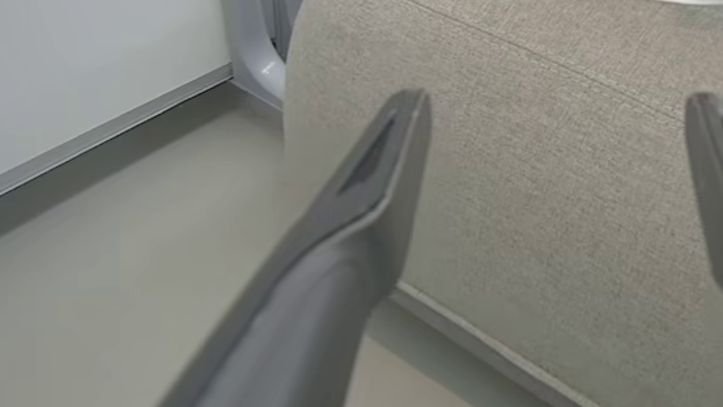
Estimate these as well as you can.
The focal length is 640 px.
Would the spot at (573,297) be more than 20 centimeters from the camera in this shot? (Y/N)
Y.
The spot at (196,229) is how far from the camera?
It's roughly 73.9 centimeters from the lens.
What is the distance between the camera and the spot at (429,331)?
It's 63.4 centimeters away.
